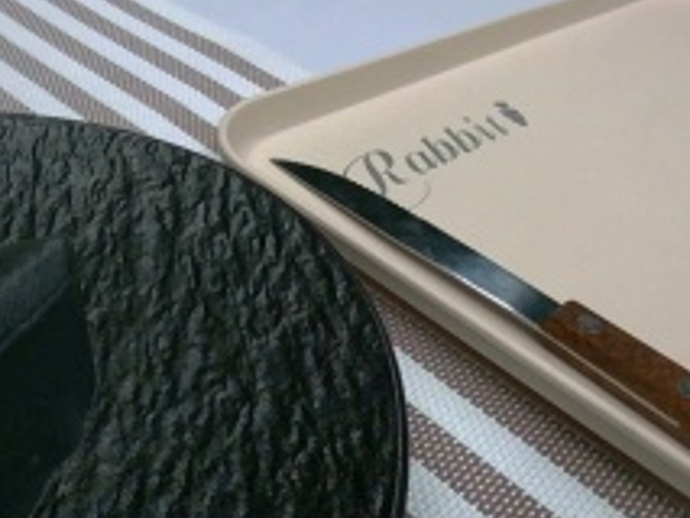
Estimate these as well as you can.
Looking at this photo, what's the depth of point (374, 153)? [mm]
Its depth is about 250 mm.
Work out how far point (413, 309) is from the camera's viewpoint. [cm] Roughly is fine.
19 cm, roughly.
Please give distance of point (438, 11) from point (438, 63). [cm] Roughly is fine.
Close to 9 cm.
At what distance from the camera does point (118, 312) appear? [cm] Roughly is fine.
Approximately 16 cm.
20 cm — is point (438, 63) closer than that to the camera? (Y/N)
N
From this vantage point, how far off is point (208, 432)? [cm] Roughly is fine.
14 cm or so.
